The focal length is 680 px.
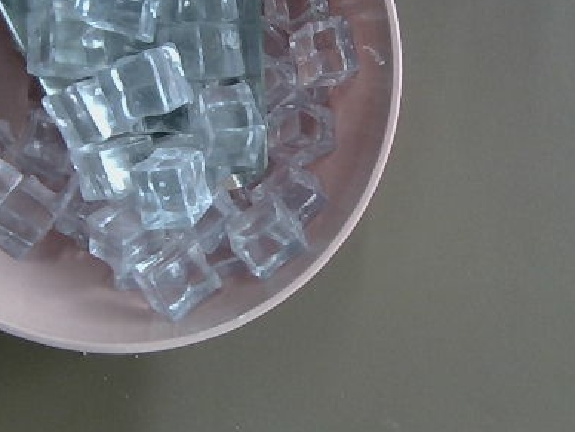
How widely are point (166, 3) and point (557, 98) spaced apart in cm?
20.1

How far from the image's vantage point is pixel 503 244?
0.341 metres

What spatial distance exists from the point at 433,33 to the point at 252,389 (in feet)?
0.650

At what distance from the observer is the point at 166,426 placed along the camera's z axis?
0.351 m

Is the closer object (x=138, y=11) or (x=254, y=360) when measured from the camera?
(x=138, y=11)

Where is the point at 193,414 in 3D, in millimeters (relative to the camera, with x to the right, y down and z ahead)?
(-46, 98, 350)

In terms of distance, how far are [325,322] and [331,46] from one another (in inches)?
5.48

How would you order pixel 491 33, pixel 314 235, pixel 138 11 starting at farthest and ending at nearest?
pixel 491 33 → pixel 314 235 → pixel 138 11

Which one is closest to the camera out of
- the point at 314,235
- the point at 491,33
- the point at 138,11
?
the point at 138,11

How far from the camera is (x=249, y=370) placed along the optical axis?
34.8cm

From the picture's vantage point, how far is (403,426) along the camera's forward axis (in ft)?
1.152

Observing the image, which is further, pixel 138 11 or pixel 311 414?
pixel 311 414

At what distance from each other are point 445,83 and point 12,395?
26.2 cm

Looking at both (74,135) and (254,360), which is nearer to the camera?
(74,135)

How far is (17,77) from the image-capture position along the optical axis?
31.4cm

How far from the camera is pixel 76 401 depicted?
0.349 metres

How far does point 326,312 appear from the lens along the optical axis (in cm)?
34.5

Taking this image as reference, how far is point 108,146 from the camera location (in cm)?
25.3

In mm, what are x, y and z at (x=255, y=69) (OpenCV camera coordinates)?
(-12, -54, 251)

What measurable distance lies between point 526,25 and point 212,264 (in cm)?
19.5

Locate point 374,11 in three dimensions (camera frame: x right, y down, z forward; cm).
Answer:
(3.2, -7.5, 24.7)

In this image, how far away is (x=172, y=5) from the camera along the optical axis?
24.4 cm

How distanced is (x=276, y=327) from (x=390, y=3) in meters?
0.175
